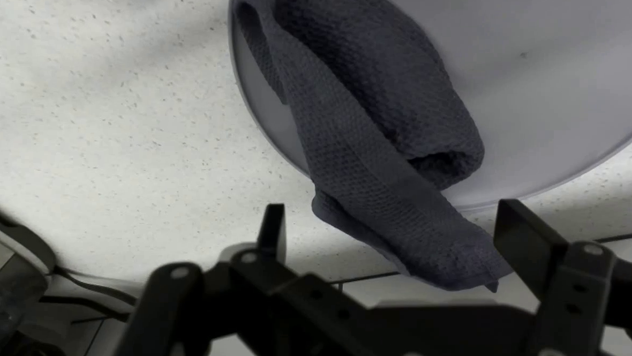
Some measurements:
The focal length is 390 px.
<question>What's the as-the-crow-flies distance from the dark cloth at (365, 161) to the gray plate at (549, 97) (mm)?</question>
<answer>About 136 millimeters.</answer>
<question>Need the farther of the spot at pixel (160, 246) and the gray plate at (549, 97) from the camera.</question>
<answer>The spot at pixel (160, 246).</answer>
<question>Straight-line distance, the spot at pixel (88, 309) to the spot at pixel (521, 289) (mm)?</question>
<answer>About 578 millimeters.</answer>
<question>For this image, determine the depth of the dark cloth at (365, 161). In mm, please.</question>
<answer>About 205 millimeters.</answer>
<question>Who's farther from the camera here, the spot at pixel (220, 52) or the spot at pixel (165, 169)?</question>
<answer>The spot at pixel (165, 169).</answer>
